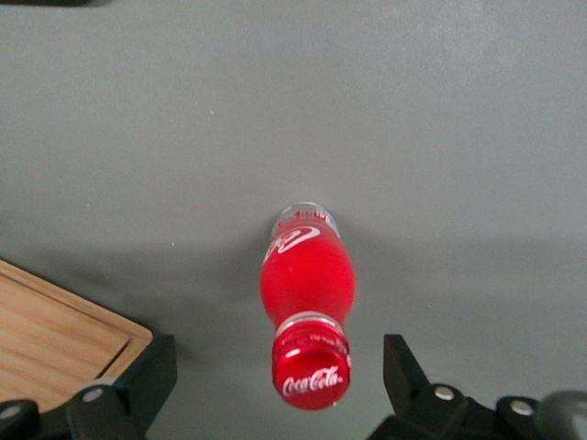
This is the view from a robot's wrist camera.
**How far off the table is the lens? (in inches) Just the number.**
11

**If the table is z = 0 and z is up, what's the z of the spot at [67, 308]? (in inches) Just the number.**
1

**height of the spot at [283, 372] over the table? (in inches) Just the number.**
7

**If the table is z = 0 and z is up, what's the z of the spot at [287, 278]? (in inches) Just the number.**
5

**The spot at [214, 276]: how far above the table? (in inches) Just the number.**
0

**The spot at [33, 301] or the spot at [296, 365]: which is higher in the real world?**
spot at [296, 365]

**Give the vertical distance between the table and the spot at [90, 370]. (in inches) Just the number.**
3

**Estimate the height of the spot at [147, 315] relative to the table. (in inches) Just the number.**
0

